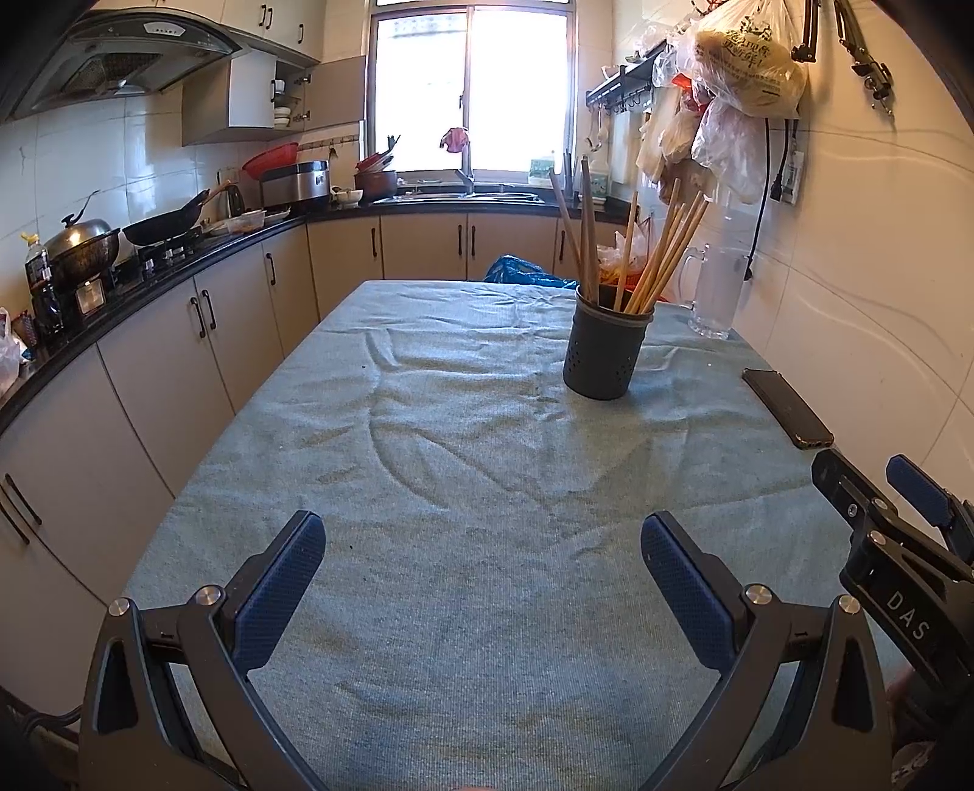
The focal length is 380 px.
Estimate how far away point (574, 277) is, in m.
1.507
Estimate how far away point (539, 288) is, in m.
0.650
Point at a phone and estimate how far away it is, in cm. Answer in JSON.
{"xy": [803, 426], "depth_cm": 33.4}
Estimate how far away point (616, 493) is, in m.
0.274
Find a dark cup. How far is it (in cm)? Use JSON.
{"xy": [607, 339], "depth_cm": 33.6}
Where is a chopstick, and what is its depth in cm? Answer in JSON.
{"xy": [627, 248], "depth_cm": 36.4}
